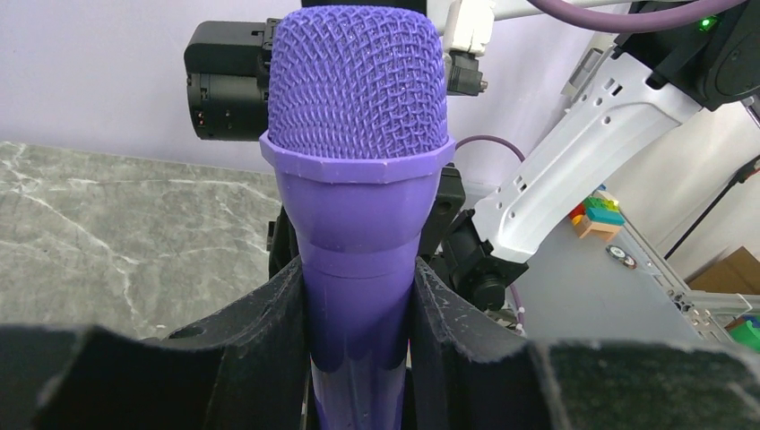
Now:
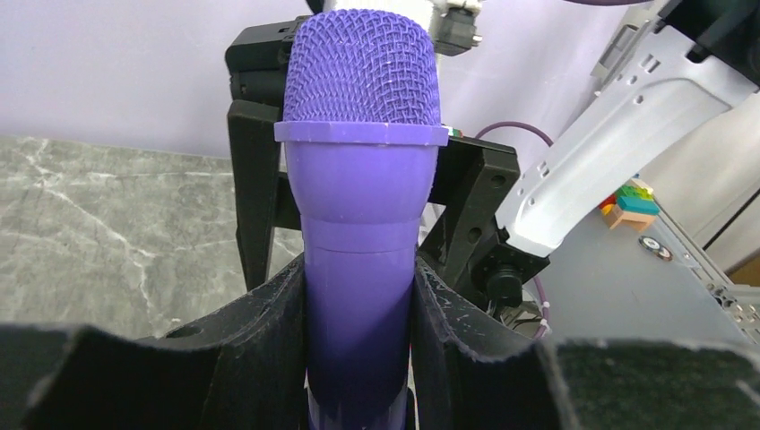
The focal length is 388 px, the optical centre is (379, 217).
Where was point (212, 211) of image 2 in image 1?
[197, 219]
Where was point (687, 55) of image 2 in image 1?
[647, 82]
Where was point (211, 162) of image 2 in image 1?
[195, 170]
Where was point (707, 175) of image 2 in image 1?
[667, 188]
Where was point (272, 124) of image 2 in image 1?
moved
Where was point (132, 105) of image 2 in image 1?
[115, 111]
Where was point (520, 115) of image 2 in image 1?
[496, 129]
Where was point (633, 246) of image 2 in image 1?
[601, 255]
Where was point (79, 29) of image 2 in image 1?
[63, 34]
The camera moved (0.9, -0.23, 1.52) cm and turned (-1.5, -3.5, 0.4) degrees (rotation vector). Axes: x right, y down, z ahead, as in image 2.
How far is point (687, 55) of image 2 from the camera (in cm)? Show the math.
Match in image 1: (647, 82)
Lens distortion: small
Without the rotation = (647, 82) rotated by (1.5, 3.5, -0.4) degrees = (685, 62)
Disparity in y = 62 - 55 = 7 px, too small to triangulate
Depth: about 24.7 cm
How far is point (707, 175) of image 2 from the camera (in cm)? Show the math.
Match in image 1: (667, 188)
Lens distortion: small
Without the rotation = (667, 188) rotated by (1.5, 3.5, -0.4) degrees = (706, 174)
Disparity in x = 706 - 707 = -1 px, too small to triangulate
Depth: about 106.9 cm
